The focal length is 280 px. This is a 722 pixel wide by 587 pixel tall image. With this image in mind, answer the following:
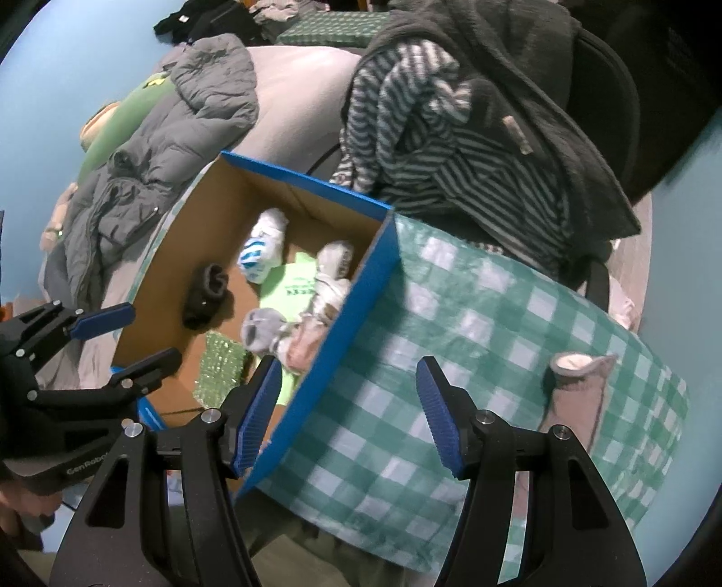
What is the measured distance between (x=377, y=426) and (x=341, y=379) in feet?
0.219

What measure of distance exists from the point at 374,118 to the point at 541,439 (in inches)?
17.57

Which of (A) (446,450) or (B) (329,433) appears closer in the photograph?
(A) (446,450)

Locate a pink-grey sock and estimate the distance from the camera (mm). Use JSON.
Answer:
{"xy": [578, 393], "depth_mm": 191}

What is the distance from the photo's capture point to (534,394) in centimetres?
24.6

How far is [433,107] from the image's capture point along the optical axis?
0.292 meters

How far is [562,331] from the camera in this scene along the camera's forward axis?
0.253 meters

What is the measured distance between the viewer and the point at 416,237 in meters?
0.318

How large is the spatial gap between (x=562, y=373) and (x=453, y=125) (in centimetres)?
37.7

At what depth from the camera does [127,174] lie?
2.270ft

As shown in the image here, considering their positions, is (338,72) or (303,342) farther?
(338,72)

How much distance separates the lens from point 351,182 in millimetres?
487

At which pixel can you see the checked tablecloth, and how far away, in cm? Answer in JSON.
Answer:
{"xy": [451, 325], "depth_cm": 28.6}

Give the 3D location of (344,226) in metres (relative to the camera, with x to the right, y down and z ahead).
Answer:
(-0.006, -0.072, 0.302)

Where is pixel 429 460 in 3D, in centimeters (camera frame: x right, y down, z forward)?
(8.7, 18.4, 25.6)

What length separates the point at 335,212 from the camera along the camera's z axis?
0.274 meters

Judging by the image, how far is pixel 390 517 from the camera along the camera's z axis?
24.5 centimetres

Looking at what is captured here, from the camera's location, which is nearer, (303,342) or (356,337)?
(303,342)

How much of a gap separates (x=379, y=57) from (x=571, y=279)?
49.8 centimetres
